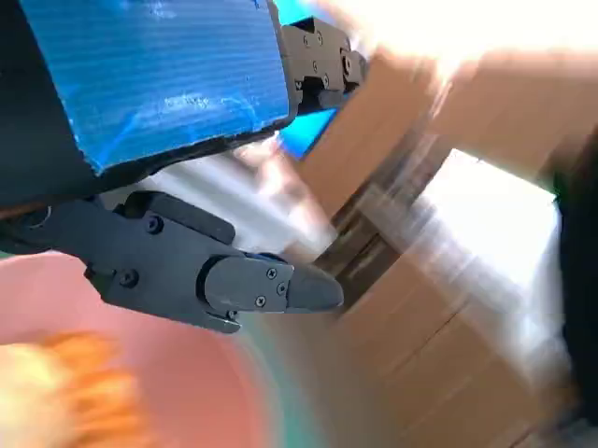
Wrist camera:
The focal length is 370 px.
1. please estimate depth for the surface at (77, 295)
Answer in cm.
25.4 cm
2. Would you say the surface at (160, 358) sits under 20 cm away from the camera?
nope
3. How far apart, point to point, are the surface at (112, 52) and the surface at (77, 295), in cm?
24.9 cm
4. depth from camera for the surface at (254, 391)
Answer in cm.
26.3 cm
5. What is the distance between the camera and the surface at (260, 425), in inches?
9.5 in
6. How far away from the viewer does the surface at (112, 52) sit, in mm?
53 mm
